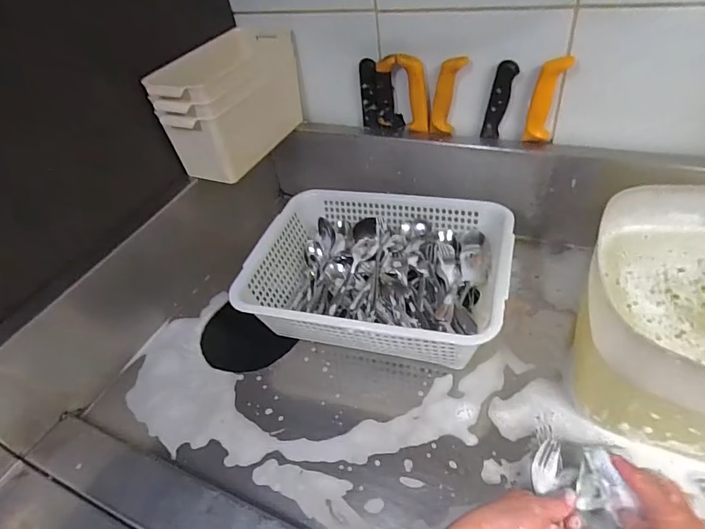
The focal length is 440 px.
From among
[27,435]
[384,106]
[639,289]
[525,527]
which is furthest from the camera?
[384,106]

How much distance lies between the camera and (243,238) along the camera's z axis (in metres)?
0.975

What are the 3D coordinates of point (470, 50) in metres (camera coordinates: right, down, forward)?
(0.192, -0.348, 0.720)

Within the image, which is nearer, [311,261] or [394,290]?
[394,290]

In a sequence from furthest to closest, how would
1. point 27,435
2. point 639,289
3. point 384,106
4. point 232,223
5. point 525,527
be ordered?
point 232,223, point 384,106, point 27,435, point 639,289, point 525,527

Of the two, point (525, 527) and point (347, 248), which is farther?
point (347, 248)

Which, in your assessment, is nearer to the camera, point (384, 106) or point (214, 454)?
point (214, 454)

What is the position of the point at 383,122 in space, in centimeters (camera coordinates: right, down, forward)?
(5.9, -27.2, 84.7)

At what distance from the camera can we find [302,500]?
0.540 meters

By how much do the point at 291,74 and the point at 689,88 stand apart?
2.170 ft

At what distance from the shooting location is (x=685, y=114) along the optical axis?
664 millimetres

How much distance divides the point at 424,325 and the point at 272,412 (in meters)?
0.253

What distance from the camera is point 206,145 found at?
74.4 centimetres

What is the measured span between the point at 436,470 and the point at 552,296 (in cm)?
35.0

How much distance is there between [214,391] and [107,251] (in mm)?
291

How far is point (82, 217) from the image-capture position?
0.692 m

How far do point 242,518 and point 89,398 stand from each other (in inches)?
13.90

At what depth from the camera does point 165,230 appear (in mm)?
765

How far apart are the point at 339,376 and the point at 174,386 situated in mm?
261

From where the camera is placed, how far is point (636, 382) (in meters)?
0.453

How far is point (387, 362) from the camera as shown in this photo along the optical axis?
68.6 centimetres

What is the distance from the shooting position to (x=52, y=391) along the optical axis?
2.141ft

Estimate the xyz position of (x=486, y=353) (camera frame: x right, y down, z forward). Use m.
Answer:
(0.197, 0.132, 0.653)
